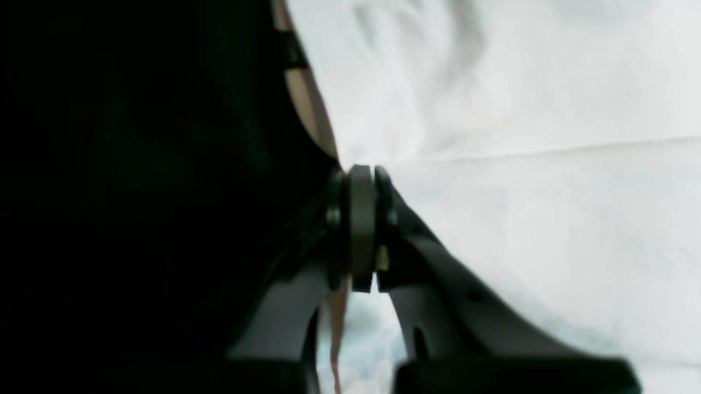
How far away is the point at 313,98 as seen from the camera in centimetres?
12.9

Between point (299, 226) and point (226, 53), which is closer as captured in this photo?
point (299, 226)

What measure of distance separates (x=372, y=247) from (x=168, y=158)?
0.10 m

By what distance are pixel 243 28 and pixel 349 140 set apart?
67mm

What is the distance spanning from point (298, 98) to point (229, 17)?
0.05m

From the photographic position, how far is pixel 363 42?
127mm

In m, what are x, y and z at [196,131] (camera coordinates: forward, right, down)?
(0.133, -0.072, -0.031)

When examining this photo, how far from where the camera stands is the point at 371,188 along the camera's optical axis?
10.2 centimetres

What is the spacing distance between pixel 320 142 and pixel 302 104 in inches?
0.71

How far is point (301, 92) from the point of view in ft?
0.42

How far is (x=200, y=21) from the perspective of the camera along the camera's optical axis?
0.13 metres

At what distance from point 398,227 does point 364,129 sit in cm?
5.9

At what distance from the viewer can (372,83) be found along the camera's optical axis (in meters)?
0.13

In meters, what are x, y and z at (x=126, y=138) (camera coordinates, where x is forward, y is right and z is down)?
(0.130, -0.101, -0.027)

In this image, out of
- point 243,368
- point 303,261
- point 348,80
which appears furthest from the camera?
point 348,80

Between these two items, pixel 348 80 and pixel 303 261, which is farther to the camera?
pixel 348 80

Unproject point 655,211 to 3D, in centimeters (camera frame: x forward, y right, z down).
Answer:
(14.6, 15.0, 0.6)

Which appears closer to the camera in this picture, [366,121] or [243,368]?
[243,368]

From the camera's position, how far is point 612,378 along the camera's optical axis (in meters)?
0.04

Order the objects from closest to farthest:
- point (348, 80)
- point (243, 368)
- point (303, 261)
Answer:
1. point (243, 368)
2. point (303, 261)
3. point (348, 80)

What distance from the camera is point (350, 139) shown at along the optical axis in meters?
0.13

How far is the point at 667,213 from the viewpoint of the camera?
5.77 inches
